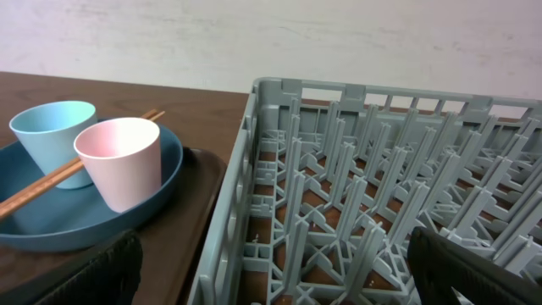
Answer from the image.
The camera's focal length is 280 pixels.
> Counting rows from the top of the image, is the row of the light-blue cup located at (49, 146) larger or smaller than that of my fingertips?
Smaller.
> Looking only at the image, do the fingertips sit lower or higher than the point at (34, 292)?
Higher.
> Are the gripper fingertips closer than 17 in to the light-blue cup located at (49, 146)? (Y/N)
Y.
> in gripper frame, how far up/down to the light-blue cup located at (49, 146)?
Down 1.5 in.
